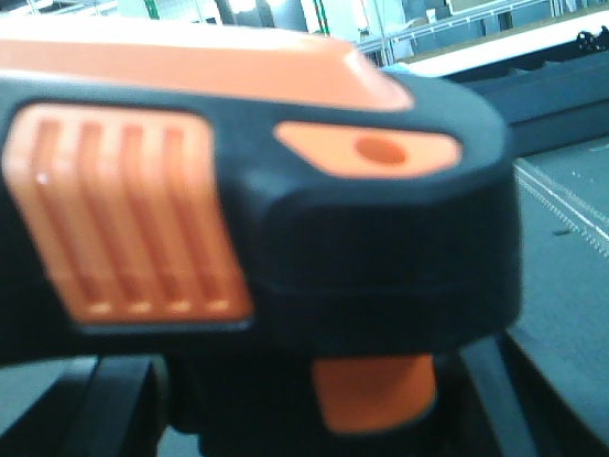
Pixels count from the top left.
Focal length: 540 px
Say the depth of the scanner gun at x=227, y=207.
A) 0.115 metres
B) 0.054 metres
=> B
Say the depth of the surface at x=575, y=264.
A) 0.409 metres
B) 0.832 metres
=> A
For this image, determine the depth of the surface at x=10, y=289.
A) 0.207 metres
B) 0.029 metres
C) 0.107 metres
D) 0.055 metres
=> D
Could you estimate how far the surface at x=180, y=431 is from the camera?
A) 0.069 metres
B) 0.097 metres
=> B
For this image, determine the depth of the surface at x=187, y=87.
A) 0.021 metres
B) 0.060 metres
C) 0.035 metres
=> B
Assess if the surface at x=40, y=357 is at a larger distance from the camera than the surface at x=520, y=137.
A) Yes
B) No
=> B
How far does the surface at x=64, y=31 lie from the point of view of this shot?
A) 0.030 metres
B) 0.064 metres
C) 0.015 metres
=> B
